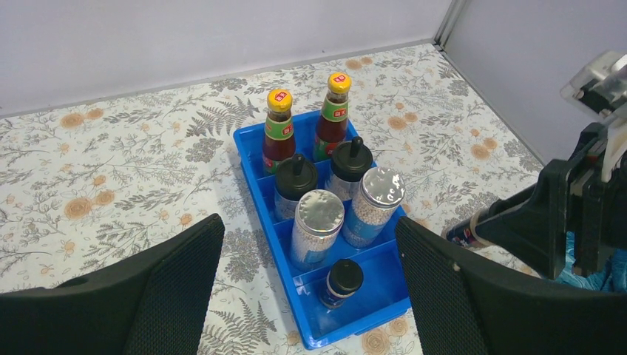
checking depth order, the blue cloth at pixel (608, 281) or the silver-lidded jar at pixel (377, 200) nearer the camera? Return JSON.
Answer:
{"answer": "silver-lidded jar"}
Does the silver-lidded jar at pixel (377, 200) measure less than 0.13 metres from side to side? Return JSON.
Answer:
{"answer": true}
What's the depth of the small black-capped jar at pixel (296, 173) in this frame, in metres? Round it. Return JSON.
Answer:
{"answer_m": 0.44}
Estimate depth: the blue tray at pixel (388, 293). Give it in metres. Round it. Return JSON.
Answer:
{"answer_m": 0.48}
